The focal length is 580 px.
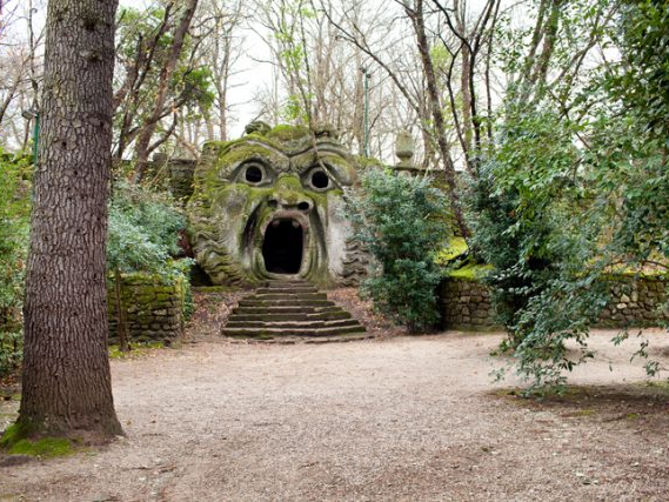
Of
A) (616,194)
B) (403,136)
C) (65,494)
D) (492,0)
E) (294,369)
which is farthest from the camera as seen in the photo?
(403,136)

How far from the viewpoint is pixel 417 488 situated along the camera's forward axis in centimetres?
313

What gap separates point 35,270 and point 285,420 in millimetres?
2261

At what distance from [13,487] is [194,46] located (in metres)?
15.1

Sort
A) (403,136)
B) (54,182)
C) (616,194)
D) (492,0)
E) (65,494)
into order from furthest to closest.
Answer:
(403,136), (492,0), (616,194), (54,182), (65,494)

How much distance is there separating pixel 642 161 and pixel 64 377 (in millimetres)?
4276

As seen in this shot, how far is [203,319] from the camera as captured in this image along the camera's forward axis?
1268cm

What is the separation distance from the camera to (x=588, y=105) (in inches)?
169

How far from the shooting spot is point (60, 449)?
3731mm

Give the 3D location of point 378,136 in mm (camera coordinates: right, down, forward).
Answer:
(1973, -5181, 26591)

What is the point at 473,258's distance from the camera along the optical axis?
13.1 metres

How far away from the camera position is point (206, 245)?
47.5 ft

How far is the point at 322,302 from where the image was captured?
13.6 metres

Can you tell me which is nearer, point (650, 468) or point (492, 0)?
point (650, 468)

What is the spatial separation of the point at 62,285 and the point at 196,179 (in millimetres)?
11770

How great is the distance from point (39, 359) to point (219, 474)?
4.76 ft

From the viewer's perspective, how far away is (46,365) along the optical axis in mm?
3829

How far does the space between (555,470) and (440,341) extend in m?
7.67

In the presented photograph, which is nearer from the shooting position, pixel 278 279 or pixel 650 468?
pixel 650 468

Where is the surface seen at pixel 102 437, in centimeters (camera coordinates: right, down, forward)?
(-158, 127, 397)

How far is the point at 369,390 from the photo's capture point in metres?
6.26

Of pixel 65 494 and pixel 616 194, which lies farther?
pixel 616 194

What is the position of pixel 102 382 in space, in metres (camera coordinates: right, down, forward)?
(-1.60, 0.91, 4.01)
